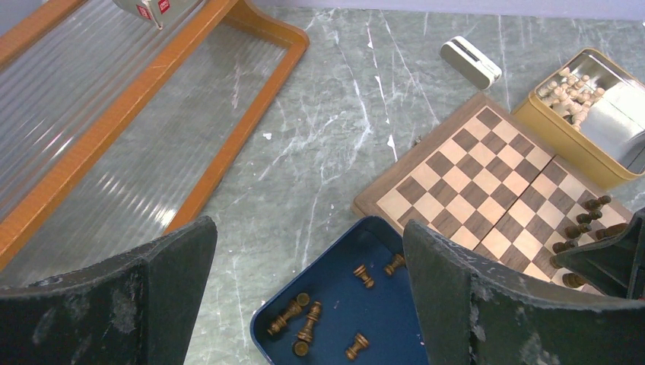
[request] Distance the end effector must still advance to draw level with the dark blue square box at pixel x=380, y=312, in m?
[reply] 0.045 m
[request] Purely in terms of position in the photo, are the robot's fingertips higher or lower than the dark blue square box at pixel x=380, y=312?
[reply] higher
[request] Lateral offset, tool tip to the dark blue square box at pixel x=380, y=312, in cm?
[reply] right 7.4 cm
